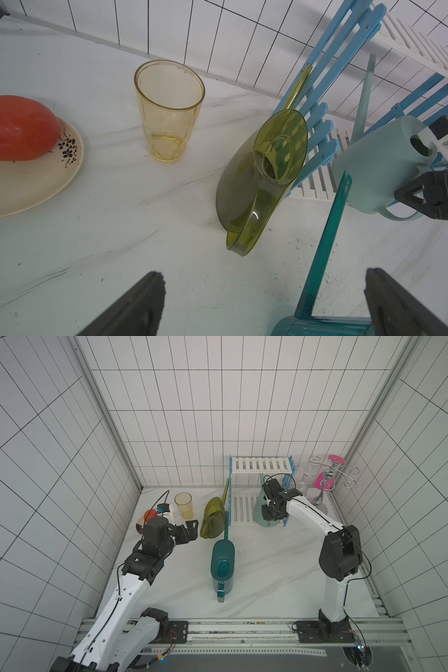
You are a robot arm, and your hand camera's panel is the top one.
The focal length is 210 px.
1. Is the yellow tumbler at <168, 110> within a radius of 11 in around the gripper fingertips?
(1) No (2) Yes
2
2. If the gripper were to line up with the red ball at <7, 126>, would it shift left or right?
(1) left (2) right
1
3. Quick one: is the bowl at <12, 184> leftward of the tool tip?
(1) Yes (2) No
1
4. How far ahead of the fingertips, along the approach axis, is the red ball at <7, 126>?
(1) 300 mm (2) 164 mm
2
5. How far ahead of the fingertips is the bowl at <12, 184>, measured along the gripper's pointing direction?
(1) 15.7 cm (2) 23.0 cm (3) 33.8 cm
1
